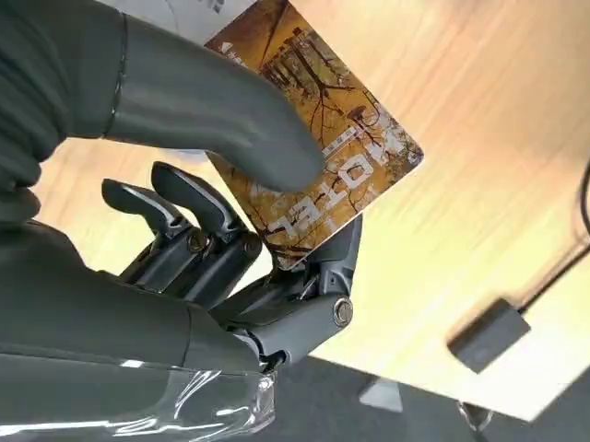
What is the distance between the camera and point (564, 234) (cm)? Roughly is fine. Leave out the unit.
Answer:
34
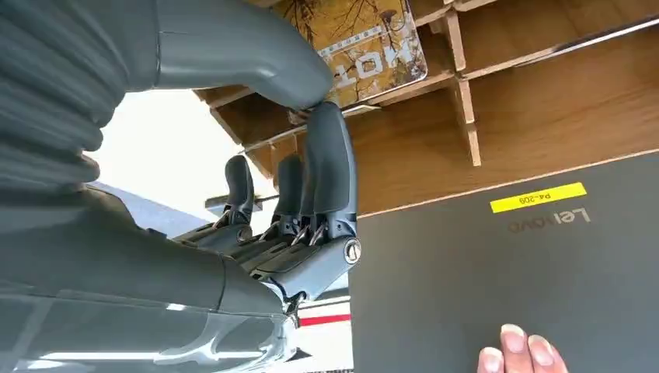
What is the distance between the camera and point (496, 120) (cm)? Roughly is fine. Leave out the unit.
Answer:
17
